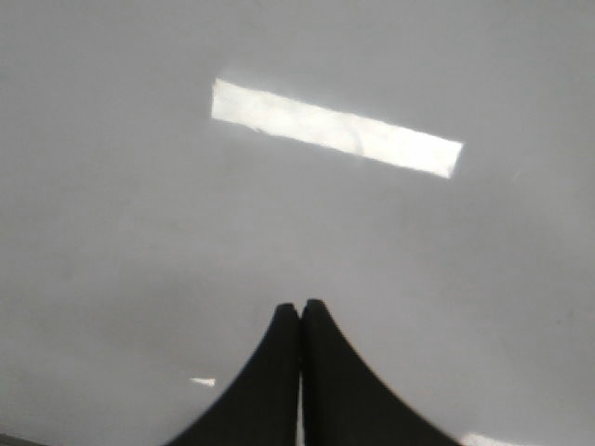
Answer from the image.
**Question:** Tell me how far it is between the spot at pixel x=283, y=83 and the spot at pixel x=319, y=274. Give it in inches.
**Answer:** About 4 in.

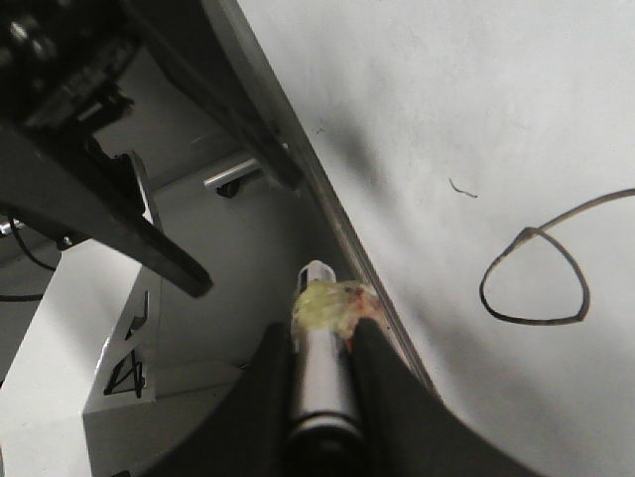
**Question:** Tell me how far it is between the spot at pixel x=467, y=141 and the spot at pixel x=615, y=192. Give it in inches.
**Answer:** About 3 in.

